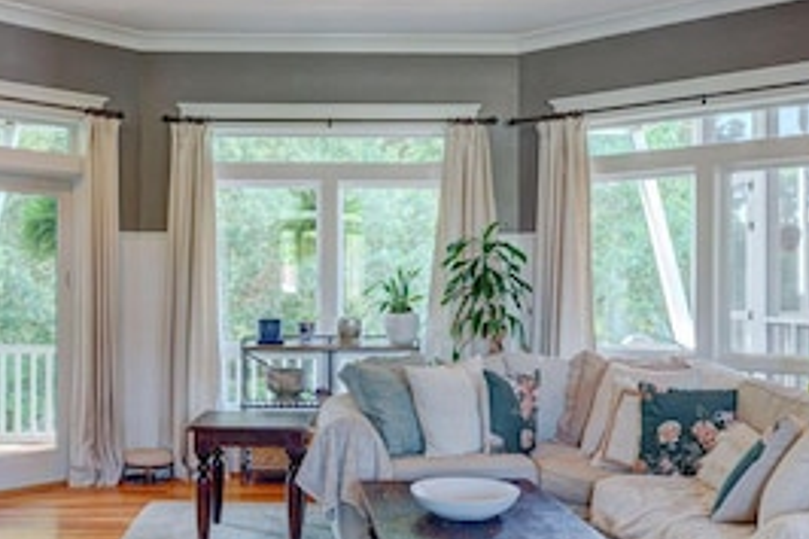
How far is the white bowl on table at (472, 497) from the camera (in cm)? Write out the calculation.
Edges: (409, 491), (520, 491)
Real span ≈ 41.0 cm
Span in pixels = 520 - 409 = 111 px
Focal length ≈ 910 px
Depth = focal length × real span / span in pixels = 910 × 41.0 / 111 = 336.1 cm
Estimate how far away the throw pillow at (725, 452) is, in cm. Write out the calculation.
Edges: (749, 424), (700, 483)
Real span ≈ 31.8 cm
Span in pixels = √((749 - 700)² + (483 - 424)²) = 77 px
Depth = focal length × real span / span in pixels = 910 × 31.8 / 77 = 375.8 cm
